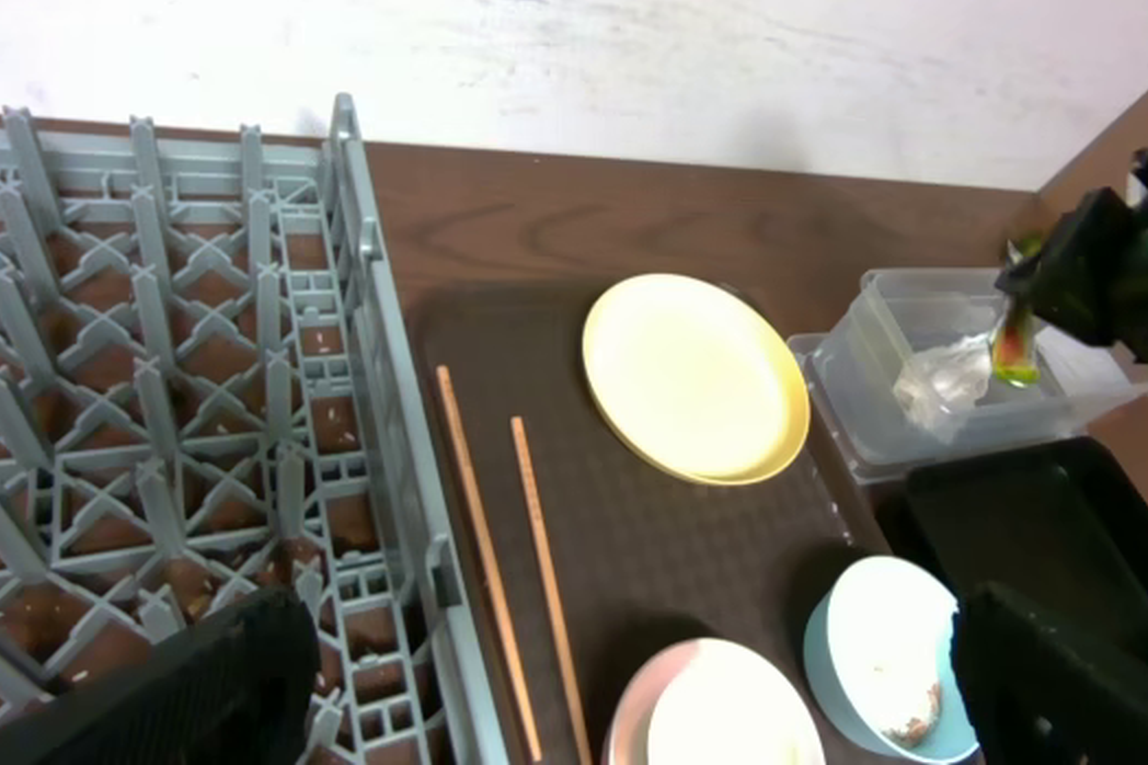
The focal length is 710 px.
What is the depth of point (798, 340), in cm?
61.7
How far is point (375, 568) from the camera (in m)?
0.369
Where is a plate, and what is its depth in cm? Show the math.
Location: (695, 380)
Edge pixels: (606, 292), (782, 468)
Span in pixels = sqrt((782 - 606)^2 + (468 - 292)^2) = 249 px
True span ≈ 18.5 cm
Depth = focal length * true span / span in pixels = 710 * 18.5 / 249 = 52.8 cm
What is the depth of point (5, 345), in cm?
36.3
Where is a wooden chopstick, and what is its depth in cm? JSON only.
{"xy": [441, 371], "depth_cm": 46.3}
